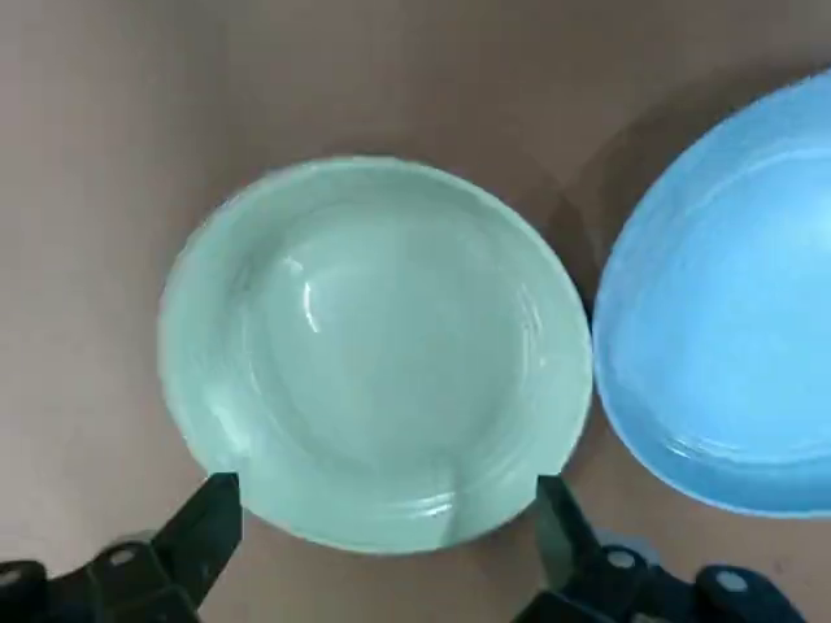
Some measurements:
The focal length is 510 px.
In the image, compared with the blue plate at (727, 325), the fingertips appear lower.
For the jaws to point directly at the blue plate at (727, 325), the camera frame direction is up.
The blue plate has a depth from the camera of 244 mm.
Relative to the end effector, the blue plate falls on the right.
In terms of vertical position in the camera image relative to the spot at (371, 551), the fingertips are further up.
